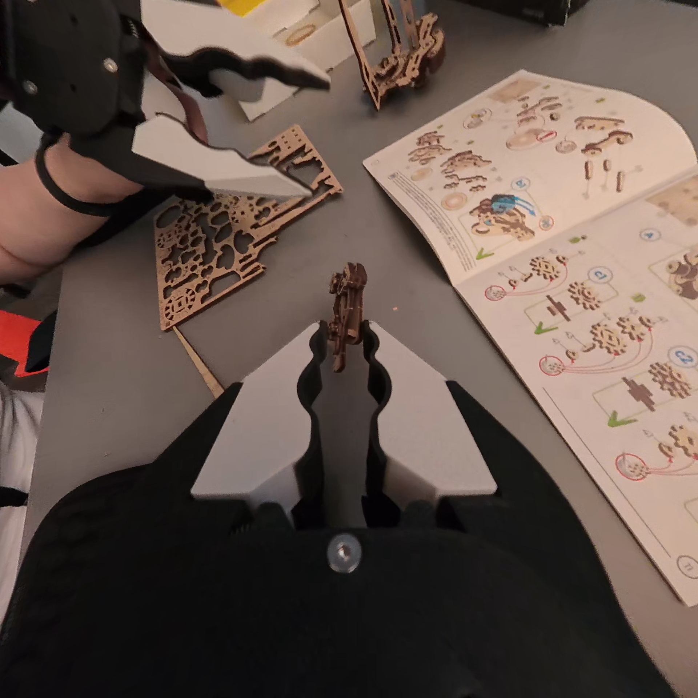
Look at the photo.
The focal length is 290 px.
> Which is at a greater distance from the camera, the surface at 373,449 or the surface at 210,327?
(a) the surface at 373,449
(b) the surface at 210,327
b
> Guess how far the surface at 514,72 is from the lens.
(a) 9.2 inches
(b) 6.3 inches
(c) 13.5 inches
a
> Work out how far the surface at 492,2 is from the camera's viewpoint.
(a) 5.0 inches
(b) 49.2 inches
(c) 10.7 inches
(d) 22.9 inches
c
> What depth would a depth sensor at the camera report for the surface at 681,540?
(a) 6.2 inches
(b) 4.1 inches
b
> Compute the depth of the surface at 388,418 in camera coordinates.
(a) 6.0 inches
(b) 1.7 inches
(c) 3.2 inches
c
> I'd like the distance from the camera to the surface at 452,72.
(a) 34.5 inches
(b) 10.2 inches
(c) 63.5 inches
(d) 18.7 inches
b
> How far is the surface at 388,418 from the surface at 452,72?
(a) 12.9 inches
(b) 6.7 inches
a
> If you measured straight from the surface at 373,449 to the surface at 492,2 with a ruler, what would you get?
(a) 29.2 inches
(b) 16.5 inches
b
